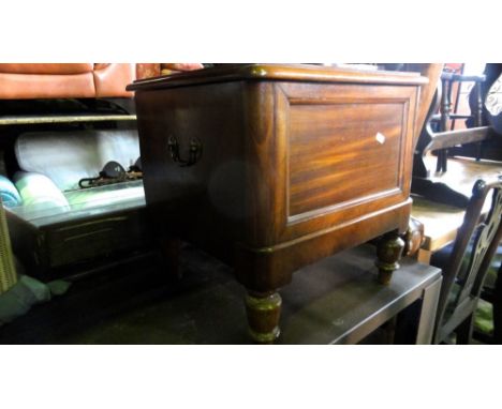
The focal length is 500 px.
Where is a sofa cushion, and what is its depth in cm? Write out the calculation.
Location: (75, 153)
Endpoints: (16, 157), (138, 148)
Apparent span = sqrt((138 - 16)**2 + (157 - 148)**2) = 122 px
Actual span ~ 37.5 cm
Distance from the camera = focal length * actual span / apparent span = 500 * 37.5 / 122 = 153.7 cm
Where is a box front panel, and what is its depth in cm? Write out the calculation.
Location: (342, 152)
Endpoints: (292, 239), (377, 86)
Apparent span = sqrt((377 - 292)**2 + (239 - 86)**2) = 175 px
Actual span ~ 34.4 cm
Distance from the camera = focal length * actual span / apparent span = 500 * 34.4 / 175 = 98.3 cm
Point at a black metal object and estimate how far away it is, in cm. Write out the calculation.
Location: (192, 151)
Endpoints: (167, 146), (201, 155)
Apparent span = sqrt((201 - 167)**2 + (155 - 146)**2) = 35 px
Actual span ~ 6.9 cm
Distance from the camera = focal length * actual span / apparent span = 500 * 6.9 / 35 = 98.6 cm
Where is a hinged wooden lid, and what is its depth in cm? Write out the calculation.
Location: (279, 75)
Endpoints: (127, 88), (425, 77)
Apparent span = sqrt((425 - 127)**2 + (88 - 77)**2) = 298 px
Actual span ~ 52.8 cm
Distance from the camera = focal length * actual span / apparent span = 500 * 52.8 / 298 = 88.6 cm
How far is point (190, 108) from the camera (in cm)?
98.7
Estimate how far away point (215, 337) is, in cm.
106.5
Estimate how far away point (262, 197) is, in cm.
88.1
